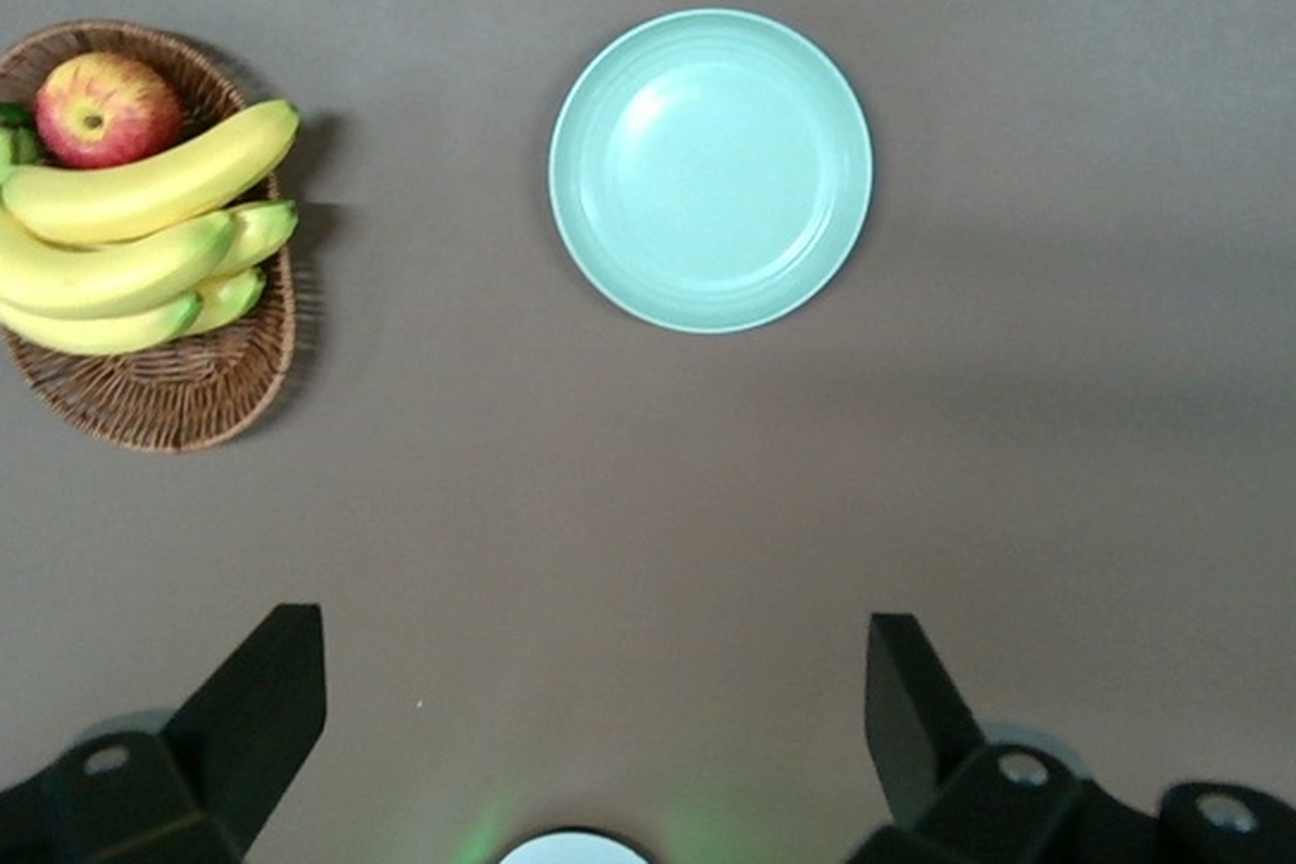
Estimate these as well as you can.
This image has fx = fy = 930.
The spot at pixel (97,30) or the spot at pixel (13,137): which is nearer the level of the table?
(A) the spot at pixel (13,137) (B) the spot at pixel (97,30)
B
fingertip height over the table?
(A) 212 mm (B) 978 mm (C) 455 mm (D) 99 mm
C
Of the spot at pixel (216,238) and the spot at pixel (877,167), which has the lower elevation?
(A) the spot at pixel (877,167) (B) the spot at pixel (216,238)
A
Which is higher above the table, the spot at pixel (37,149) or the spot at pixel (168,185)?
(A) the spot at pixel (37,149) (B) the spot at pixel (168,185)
B
